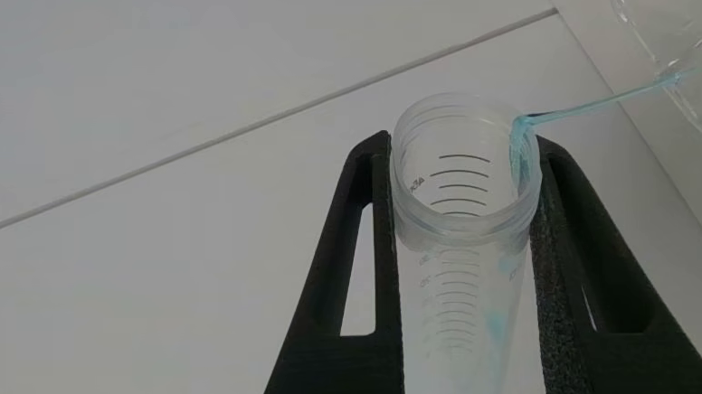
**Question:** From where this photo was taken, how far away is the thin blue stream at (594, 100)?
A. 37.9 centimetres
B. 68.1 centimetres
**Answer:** A

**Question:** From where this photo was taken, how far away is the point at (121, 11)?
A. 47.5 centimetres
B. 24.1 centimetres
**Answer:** A

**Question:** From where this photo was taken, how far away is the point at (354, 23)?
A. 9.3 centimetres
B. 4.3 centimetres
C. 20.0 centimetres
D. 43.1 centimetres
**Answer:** D

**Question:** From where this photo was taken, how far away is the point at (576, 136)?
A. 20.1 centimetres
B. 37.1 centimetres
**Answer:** B

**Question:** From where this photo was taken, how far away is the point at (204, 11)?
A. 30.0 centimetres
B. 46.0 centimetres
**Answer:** B

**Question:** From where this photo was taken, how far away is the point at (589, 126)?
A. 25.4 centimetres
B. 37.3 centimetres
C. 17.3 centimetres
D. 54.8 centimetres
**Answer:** B

